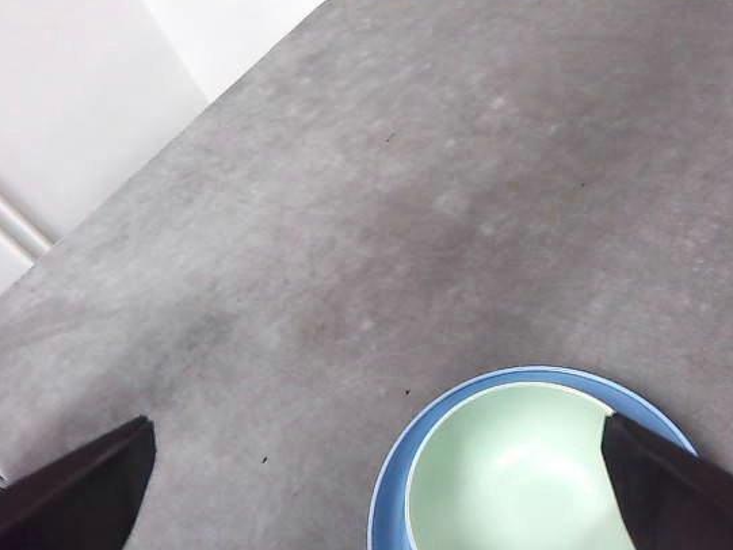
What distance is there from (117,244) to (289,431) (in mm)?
395

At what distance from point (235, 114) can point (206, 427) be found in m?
0.503

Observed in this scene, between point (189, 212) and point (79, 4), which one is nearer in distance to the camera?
point (189, 212)

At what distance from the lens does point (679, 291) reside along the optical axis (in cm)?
43.8

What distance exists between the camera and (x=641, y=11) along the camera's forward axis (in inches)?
26.64

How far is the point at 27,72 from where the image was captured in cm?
129.4

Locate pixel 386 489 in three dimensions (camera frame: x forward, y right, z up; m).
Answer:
(0.396, 0.013, -0.140)

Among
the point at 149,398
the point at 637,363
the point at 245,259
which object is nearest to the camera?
the point at 637,363

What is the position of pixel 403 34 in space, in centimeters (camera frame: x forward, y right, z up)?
(85.0, 5.1, 33.1)

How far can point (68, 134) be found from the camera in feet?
4.578

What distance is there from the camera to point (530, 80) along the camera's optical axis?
668 mm

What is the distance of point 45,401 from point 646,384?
21.56 inches

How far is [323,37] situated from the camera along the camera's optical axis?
0.937 m

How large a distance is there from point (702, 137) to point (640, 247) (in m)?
0.132

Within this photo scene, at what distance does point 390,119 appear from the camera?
0.719 metres

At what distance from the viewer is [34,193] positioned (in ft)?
4.582

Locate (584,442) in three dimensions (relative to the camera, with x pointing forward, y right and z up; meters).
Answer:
(0.376, 0.136, -0.104)

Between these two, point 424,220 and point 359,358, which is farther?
point 424,220

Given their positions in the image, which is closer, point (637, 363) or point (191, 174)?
point (637, 363)

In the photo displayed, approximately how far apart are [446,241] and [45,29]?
3.723 feet

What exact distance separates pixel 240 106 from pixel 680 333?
2.193 ft

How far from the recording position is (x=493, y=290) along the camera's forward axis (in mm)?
500

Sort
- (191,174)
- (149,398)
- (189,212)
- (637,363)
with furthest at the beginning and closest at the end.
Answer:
(191,174)
(189,212)
(149,398)
(637,363)
